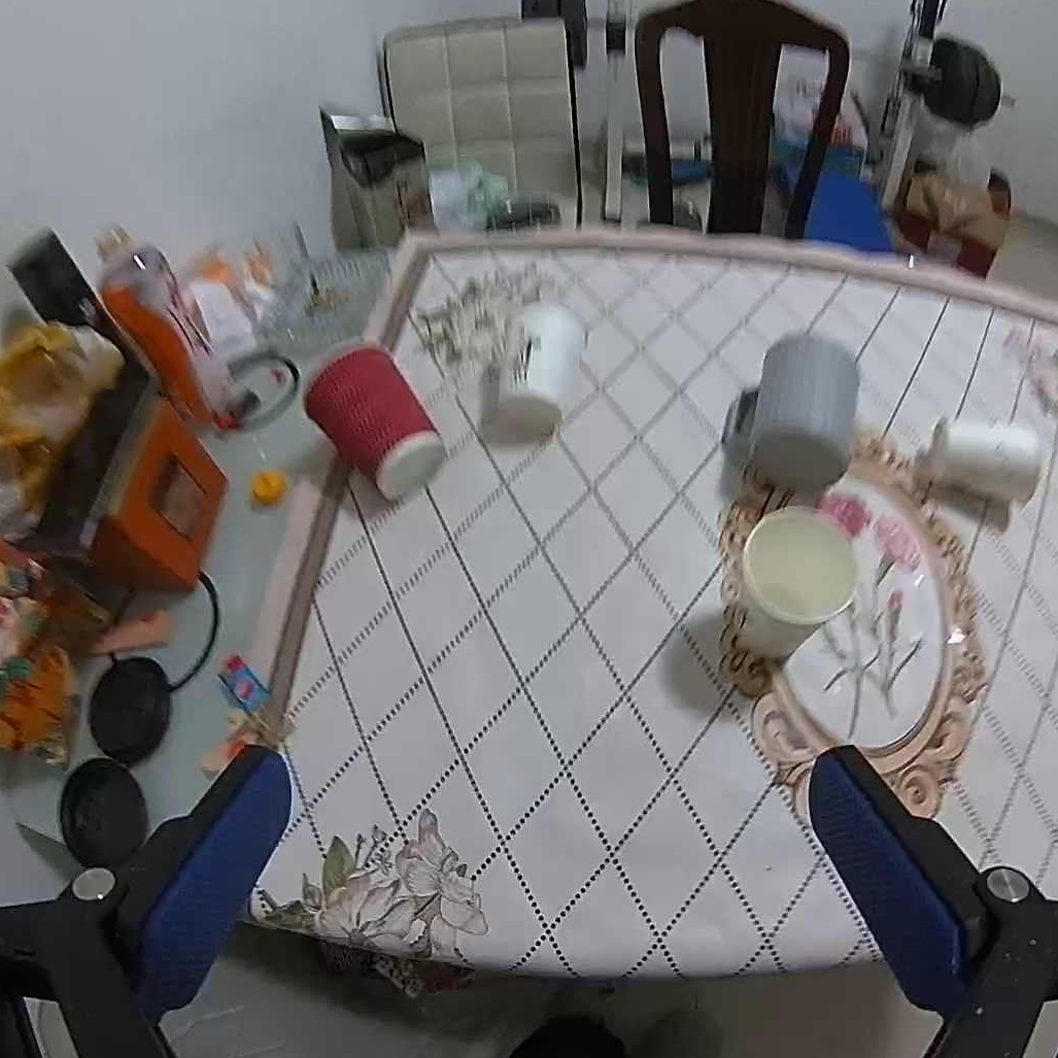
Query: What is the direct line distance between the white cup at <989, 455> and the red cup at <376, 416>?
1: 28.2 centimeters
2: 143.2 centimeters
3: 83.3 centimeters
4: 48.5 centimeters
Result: 4: 48.5 centimeters
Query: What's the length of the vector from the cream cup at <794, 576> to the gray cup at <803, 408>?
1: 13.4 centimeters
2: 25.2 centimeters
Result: 1: 13.4 centimeters
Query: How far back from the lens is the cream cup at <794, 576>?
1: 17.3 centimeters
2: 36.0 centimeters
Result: 2: 36.0 centimeters
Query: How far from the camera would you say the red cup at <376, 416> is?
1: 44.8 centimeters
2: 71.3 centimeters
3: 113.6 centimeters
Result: 1: 44.8 centimeters
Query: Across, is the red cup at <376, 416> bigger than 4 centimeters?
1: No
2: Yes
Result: 2: Yes
